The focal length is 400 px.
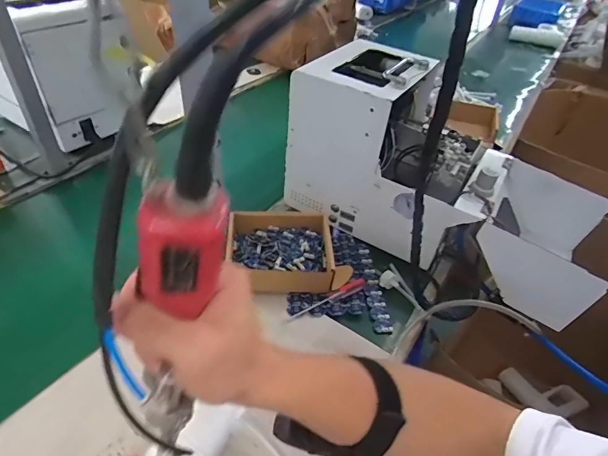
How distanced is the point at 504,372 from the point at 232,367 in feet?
4.393

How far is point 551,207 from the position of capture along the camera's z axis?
739mm

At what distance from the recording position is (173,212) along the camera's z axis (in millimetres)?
175

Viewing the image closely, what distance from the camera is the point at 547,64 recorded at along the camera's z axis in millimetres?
1888

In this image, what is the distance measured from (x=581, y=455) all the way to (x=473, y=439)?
76 mm

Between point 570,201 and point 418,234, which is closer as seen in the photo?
point 418,234

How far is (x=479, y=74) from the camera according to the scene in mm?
1409

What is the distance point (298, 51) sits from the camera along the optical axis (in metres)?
1.181

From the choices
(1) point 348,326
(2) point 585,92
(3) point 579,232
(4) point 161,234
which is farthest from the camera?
(2) point 585,92

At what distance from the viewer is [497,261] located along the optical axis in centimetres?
58.2

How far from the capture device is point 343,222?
0.701m

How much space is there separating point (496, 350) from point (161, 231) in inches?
52.12

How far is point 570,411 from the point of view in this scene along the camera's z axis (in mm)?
1219

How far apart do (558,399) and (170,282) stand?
4.795 ft

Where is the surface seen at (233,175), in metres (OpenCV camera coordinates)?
(-0.205, -0.151, 1.144)

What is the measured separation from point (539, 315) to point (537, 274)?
80 millimetres

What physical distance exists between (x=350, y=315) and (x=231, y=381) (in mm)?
383

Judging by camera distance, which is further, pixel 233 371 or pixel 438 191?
pixel 438 191

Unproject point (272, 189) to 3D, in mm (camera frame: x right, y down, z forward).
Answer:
(-92, -112, 1143)

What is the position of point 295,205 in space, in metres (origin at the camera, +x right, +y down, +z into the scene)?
(-0.016, -0.043, 0.748)

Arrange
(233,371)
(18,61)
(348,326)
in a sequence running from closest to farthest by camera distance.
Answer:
(233,371), (348,326), (18,61)

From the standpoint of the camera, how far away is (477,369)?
1.325 meters

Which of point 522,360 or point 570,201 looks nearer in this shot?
point 570,201
